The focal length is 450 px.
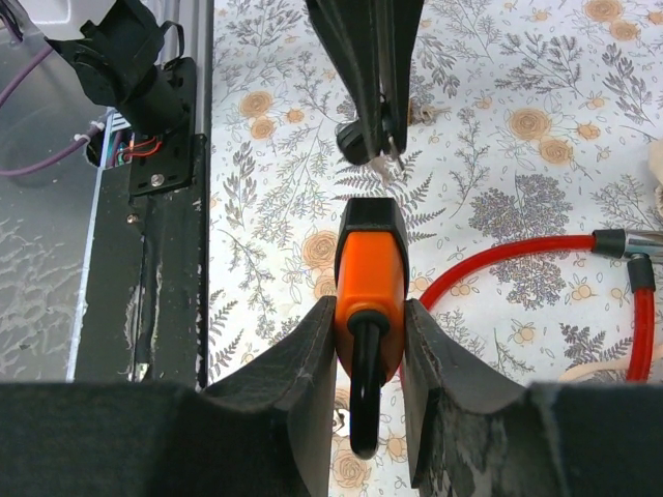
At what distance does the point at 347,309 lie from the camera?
0.116 metres

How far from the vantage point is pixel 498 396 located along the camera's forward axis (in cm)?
6.9

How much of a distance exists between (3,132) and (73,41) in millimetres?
292

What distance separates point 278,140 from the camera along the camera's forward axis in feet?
1.630

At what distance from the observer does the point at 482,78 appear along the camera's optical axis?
46.7cm

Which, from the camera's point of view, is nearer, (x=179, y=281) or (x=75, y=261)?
(x=179, y=281)

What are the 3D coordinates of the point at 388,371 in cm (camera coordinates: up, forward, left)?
(-3.5, 12.6, -1.6)

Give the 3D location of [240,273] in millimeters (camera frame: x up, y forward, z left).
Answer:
(-24, 433, 84)

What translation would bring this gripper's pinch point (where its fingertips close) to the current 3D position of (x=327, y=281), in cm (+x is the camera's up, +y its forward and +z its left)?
(-0.9, 25.8, 1.6)

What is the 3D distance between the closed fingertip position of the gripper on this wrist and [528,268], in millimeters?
265

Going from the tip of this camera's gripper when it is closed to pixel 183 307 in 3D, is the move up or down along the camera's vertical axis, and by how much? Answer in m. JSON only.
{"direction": "down", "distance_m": 0.035}

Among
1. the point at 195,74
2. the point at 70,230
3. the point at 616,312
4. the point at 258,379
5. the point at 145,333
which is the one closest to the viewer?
the point at 258,379

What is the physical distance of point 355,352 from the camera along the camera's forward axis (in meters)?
0.115

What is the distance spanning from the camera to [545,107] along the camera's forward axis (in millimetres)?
431

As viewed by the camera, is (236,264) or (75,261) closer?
(236,264)

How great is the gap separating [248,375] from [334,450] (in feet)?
0.949

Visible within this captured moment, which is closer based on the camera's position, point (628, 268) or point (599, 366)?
point (599, 366)

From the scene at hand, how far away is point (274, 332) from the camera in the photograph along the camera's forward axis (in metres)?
0.397

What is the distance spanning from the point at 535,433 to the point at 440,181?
1.327 ft

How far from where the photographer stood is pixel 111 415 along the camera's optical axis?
3.4 cm

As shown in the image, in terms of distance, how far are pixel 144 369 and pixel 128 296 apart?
0.076 metres

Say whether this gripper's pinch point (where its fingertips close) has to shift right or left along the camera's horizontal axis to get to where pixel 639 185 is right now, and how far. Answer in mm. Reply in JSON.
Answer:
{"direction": "right", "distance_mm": 259}

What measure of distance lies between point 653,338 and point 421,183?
0.231m

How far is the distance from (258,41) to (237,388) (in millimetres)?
586

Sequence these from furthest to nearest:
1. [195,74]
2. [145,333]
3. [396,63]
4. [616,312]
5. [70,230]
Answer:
1. [195,74]
2. [70,230]
3. [145,333]
4. [616,312]
5. [396,63]

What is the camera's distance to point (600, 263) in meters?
0.350

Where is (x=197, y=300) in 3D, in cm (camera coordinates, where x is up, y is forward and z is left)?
(-4.9, 43.1, 12.4)
